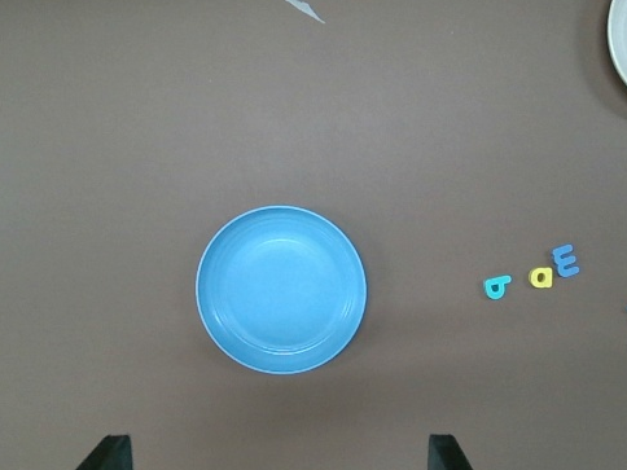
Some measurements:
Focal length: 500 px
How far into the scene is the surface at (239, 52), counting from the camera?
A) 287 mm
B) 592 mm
B) 592 mm

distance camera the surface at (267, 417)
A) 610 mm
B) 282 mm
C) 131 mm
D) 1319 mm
A) 610 mm

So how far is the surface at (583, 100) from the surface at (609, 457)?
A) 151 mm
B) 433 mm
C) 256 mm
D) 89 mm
B) 433 mm

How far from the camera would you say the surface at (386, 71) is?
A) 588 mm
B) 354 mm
A) 588 mm

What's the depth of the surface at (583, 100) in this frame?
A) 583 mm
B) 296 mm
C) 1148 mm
A) 583 mm

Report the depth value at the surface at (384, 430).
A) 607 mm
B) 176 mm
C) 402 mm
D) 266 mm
A) 607 mm

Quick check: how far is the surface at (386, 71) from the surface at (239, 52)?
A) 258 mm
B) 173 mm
B) 173 mm

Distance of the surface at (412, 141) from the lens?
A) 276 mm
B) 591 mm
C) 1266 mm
B) 591 mm

